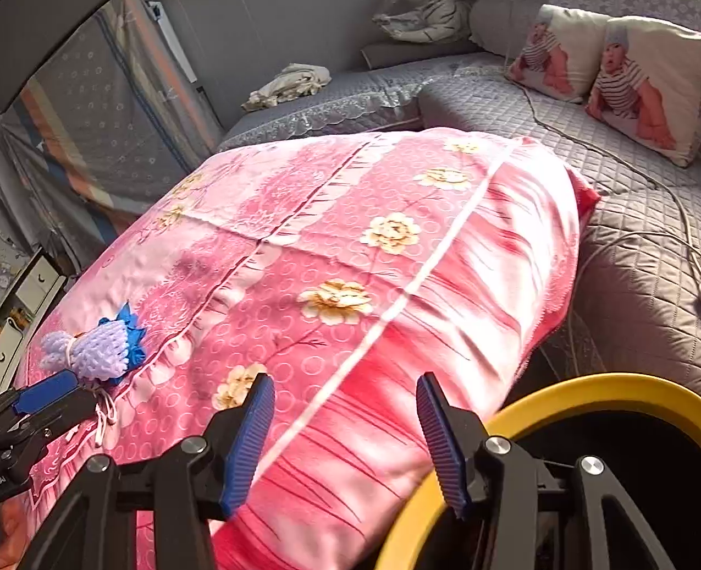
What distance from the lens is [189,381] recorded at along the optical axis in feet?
0.791

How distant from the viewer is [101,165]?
1.722m

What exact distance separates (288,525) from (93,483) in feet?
0.422

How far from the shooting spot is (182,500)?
0.055 meters

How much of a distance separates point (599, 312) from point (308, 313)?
40.2cm

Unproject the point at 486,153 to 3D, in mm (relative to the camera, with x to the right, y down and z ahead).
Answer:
(151, -146, 333)

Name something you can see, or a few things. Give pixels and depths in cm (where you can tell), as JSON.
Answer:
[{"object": "grey quilted sofa bed", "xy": [639, 277]}, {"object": "crumpled cloth", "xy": [290, 85], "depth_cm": 160.4}, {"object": "plush tiger", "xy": [424, 7], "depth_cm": 148.3}, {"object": "yellow-rimmed bin", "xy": [567, 404], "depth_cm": 17.5}]

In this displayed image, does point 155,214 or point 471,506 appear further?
point 155,214

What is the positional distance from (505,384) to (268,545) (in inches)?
7.69

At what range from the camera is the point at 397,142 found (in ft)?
1.335

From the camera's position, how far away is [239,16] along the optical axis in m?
1.618

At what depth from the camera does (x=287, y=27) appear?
1.709m

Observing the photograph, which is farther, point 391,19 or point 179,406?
point 391,19

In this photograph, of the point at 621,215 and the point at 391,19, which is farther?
the point at 391,19

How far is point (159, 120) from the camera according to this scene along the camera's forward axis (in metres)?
1.609

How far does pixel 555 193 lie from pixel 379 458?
1.058 ft

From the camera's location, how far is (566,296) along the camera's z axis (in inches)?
13.22

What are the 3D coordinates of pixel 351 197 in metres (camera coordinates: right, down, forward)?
(0.001, -0.091, 0.345)
